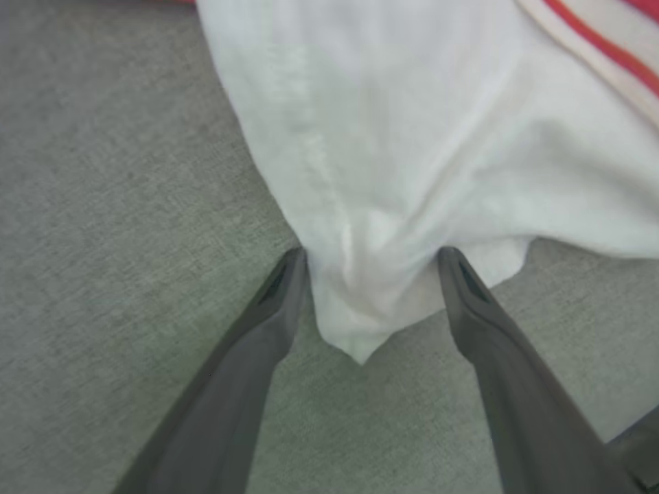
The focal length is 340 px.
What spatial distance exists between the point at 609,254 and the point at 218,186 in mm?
127

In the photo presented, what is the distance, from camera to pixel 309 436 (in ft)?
0.383

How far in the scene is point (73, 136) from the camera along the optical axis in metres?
0.094

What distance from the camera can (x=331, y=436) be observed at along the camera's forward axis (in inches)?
4.61

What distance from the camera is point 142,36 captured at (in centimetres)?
9.0

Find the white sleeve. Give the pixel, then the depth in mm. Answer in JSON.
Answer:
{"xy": [402, 171], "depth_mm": 91}

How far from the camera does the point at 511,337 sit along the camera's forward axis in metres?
0.068

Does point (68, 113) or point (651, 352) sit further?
point (651, 352)

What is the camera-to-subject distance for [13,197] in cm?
9.7

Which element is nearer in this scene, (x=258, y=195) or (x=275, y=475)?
(x=258, y=195)

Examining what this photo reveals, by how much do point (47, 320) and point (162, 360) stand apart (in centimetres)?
3.5

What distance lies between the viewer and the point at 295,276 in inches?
3.60

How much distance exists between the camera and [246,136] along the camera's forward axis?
0.094m

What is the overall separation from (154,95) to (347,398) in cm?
10.9

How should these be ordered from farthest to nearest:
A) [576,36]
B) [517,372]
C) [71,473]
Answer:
[71,473] > [576,36] > [517,372]

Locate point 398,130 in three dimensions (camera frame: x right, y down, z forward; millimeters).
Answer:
(19, -32, 89)

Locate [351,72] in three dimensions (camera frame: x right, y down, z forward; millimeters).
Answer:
(6, -46, 85)

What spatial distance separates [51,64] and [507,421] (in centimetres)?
13.9
